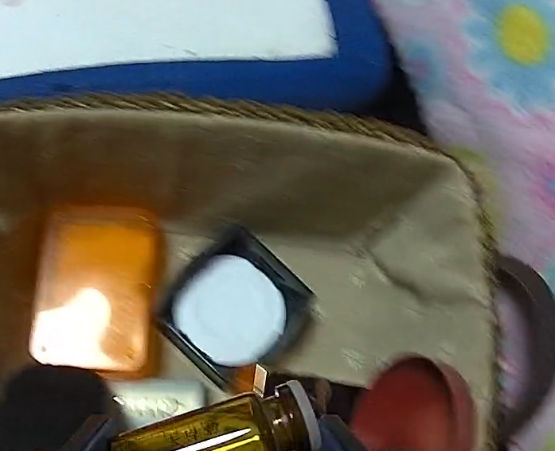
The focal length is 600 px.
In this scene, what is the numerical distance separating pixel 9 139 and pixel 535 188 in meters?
0.226

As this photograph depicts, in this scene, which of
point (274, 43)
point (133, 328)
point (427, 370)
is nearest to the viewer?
point (427, 370)

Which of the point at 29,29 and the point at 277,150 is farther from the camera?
the point at 29,29

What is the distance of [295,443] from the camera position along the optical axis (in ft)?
0.455

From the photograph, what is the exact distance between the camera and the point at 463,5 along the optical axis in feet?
0.891

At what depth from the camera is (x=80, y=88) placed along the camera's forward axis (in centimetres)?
26.8

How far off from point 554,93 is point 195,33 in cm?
17.7

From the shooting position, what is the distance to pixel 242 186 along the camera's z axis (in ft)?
0.906

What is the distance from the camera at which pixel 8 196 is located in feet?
0.813

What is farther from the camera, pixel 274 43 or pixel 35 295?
pixel 274 43

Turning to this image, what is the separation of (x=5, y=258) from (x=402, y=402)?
0.191 m

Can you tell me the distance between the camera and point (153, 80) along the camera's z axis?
0.276m

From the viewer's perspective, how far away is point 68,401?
22.2 cm

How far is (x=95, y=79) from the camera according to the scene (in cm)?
27.1

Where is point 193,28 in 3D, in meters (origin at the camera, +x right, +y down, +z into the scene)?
(-0.042, -0.103, 0.296)

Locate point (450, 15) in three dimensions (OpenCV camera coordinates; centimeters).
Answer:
(8.7, -10.6, 27.7)

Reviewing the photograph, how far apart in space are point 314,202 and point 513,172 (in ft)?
0.316

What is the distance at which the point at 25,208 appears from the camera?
0.264 metres

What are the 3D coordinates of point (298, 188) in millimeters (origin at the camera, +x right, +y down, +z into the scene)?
(10, -17, 278)

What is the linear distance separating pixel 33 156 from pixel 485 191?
0.204m

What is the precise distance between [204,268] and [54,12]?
159 mm

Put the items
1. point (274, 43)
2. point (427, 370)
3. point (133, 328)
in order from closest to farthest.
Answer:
1. point (427, 370)
2. point (133, 328)
3. point (274, 43)

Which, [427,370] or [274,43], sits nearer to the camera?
[427,370]
